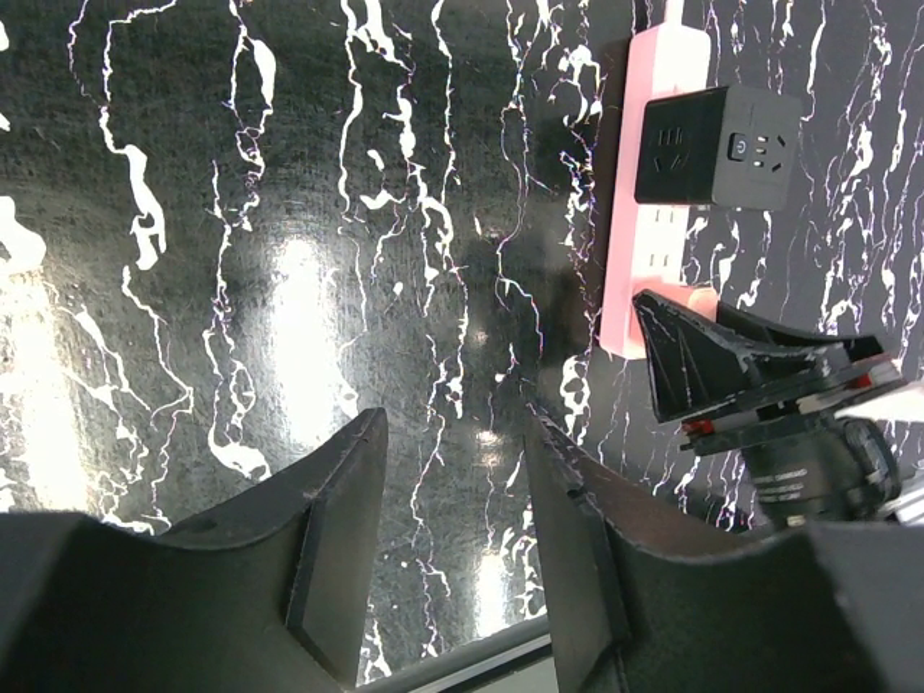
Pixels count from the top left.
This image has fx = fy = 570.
Operator: If the photo were flipped vertically, which side would the pink power strip be on, right or left?
Options: left | right
Robot: right
Operator: I want a half-size crop that includes the pink power strip. Which half do I discard, left or right?
Options: left | right
Robot: left
